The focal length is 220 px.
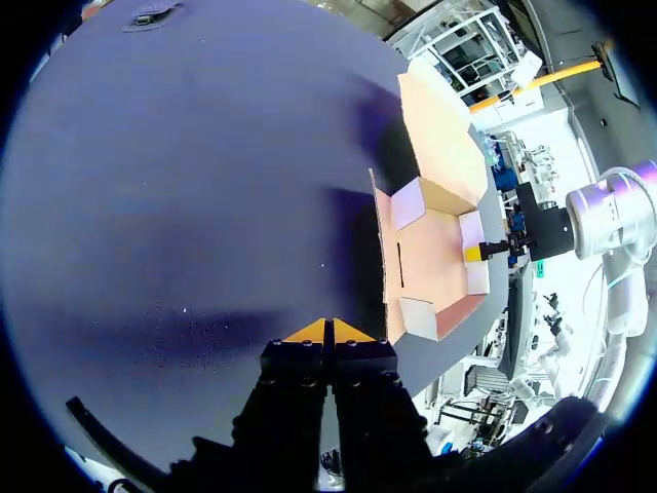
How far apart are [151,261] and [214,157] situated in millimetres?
80

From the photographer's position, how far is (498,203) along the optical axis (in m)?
0.572

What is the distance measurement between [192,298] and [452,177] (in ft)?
0.923

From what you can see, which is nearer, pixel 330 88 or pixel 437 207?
pixel 330 88

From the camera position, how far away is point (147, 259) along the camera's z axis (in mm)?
94

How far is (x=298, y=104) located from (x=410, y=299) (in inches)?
8.13

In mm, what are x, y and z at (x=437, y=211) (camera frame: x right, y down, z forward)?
(148, -41, 271)

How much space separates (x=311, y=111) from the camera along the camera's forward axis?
179 mm

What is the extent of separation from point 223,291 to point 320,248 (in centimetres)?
7.7

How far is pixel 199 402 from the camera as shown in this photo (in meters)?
0.092

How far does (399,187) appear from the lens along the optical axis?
0.230 meters

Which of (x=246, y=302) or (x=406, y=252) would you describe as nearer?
(x=246, y=302)

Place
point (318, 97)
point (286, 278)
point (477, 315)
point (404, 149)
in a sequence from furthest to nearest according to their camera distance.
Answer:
1. point (477, 315)
2. point (404, 149)
3. point (318, 97)
4. point (286, 278)

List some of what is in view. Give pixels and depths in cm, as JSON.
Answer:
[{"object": "box", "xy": [436, 240], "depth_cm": 25.7}]

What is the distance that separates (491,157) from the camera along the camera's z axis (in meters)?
2.728

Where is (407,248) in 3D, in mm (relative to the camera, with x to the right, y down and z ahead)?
(80, 7, 217)

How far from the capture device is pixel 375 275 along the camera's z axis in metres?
0.188

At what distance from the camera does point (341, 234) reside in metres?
0.174
